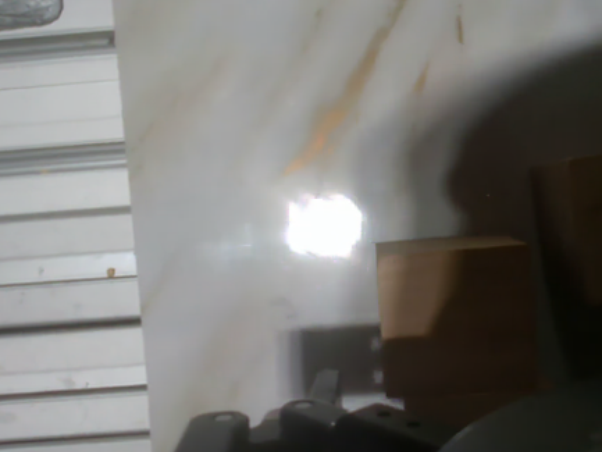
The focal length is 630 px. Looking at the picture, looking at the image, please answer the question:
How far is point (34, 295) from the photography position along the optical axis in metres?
0.27

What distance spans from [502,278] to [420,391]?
0.150 feet

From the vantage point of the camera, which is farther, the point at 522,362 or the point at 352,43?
the point at 352,43

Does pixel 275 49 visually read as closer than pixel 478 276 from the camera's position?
No

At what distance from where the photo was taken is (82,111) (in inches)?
10.52

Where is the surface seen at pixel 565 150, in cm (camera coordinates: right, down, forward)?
(10.5, -3.0, 24.3)

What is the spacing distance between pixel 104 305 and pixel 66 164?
59 mm

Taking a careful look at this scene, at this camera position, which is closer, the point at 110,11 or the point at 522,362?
the point at 522,362

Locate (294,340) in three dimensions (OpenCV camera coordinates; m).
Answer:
(-0.003, 0.046, 0.257)

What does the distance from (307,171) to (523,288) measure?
0.326 feet

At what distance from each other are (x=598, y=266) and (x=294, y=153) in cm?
12.3

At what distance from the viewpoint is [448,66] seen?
0.25 meters

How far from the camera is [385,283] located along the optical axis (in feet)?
0.67

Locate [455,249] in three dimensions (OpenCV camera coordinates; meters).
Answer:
(0.050, 0.008, 0.200)

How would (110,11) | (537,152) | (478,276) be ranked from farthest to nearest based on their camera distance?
(110,11) > (537,152) > (478,276)

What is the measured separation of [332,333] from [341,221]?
0.04 metres

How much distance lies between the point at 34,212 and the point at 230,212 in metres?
0.08

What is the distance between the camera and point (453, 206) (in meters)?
0.25

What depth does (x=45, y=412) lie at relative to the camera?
0.892 ft

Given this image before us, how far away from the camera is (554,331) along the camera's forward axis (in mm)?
245

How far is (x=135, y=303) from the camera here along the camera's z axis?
0.27 m

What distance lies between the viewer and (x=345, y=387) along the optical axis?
0.25 m

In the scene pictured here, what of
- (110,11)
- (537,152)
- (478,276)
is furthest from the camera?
(110,11)
